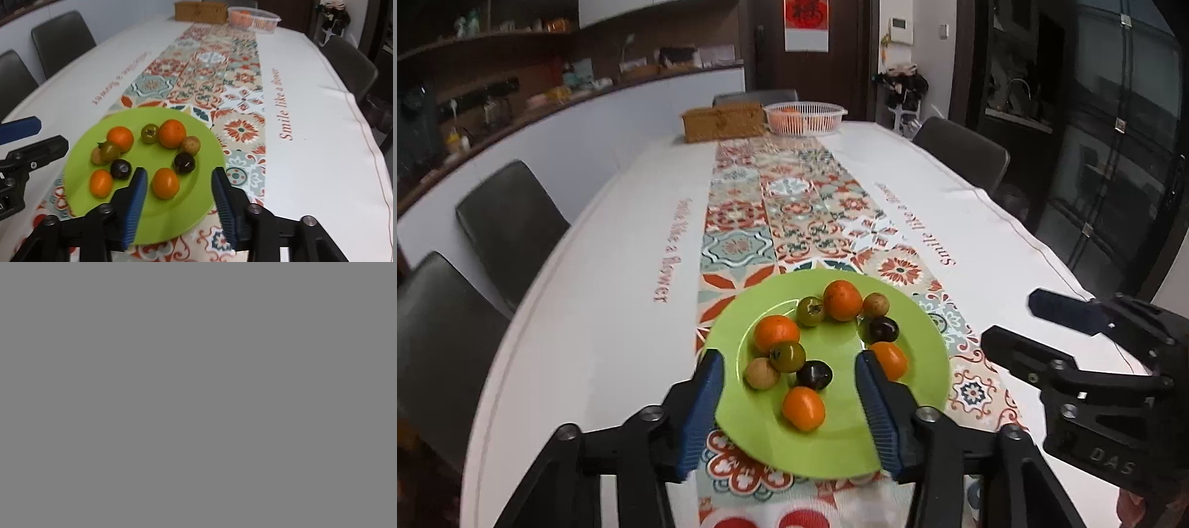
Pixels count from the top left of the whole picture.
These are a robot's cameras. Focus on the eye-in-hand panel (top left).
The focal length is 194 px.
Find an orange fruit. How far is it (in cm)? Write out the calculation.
Pixel: (166, 182)
Opposite edges: (165, 167), (165, 200)
Size in the image = 200 - 167 = 33 px
Real size ≈ 3.8 cm
Distance from the camera = focal length × real size / size in the image = 194 × 3.8 / 33 = 22.3 cm
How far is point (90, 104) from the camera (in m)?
0.377
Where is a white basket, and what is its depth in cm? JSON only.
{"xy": [254, 20], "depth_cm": 74.0}
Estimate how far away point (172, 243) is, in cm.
18.0
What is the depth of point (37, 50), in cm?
74.4
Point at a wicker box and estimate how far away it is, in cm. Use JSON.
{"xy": [201, 12], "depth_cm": 81.7}
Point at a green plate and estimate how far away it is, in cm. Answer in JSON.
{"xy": [201, 149], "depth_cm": 26.1}
